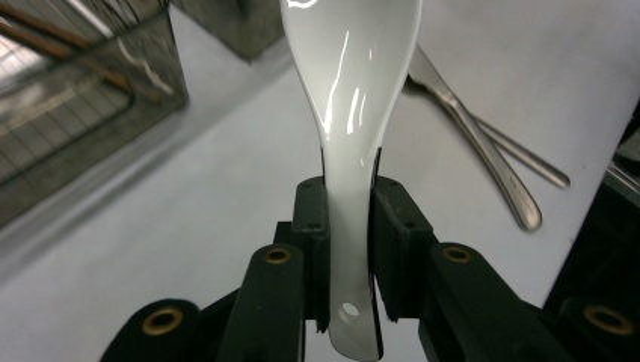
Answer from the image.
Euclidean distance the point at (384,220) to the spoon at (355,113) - 27 mm.
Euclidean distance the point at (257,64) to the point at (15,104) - 146 mm.
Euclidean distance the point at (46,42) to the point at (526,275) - 348 mm.
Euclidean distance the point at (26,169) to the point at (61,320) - 75 mm.
